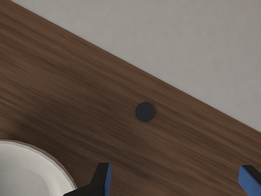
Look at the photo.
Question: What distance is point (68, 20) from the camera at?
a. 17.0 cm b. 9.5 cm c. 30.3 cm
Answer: c.

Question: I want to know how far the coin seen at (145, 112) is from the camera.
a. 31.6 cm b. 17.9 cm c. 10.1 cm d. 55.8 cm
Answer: a.

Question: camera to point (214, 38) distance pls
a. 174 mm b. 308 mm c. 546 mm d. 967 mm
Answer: b.

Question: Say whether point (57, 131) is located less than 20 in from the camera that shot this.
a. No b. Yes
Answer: b.

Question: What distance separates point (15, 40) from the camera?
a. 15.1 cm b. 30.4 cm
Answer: b.

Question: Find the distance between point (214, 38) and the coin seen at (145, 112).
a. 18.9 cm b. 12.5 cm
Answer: b.

